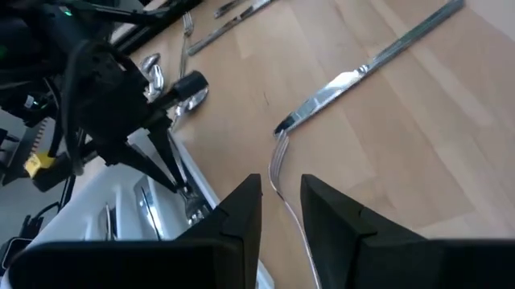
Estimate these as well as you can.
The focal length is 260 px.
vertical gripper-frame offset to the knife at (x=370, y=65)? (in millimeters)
up: 37mm
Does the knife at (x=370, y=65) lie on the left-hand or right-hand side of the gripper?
right
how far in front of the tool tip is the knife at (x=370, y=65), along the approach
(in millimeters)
approximately 188mm
